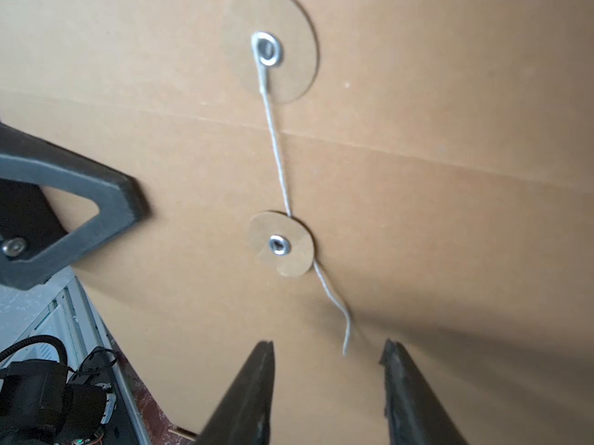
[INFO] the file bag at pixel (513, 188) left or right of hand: right
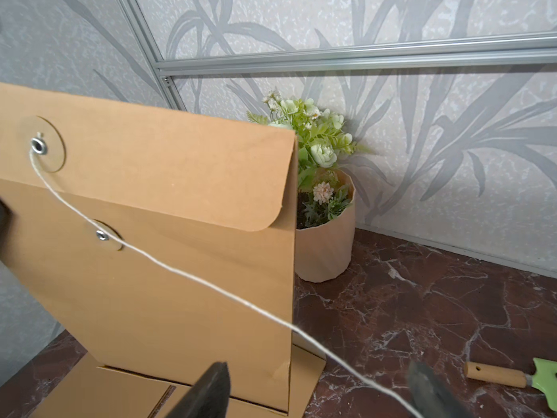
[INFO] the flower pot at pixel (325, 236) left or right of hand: right
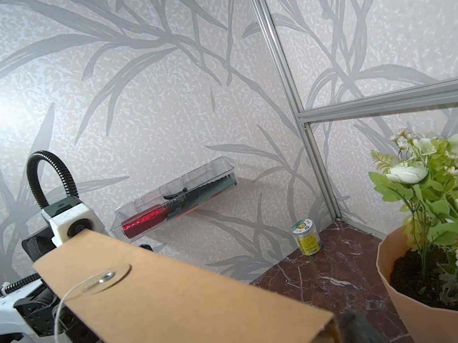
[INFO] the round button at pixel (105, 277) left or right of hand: left
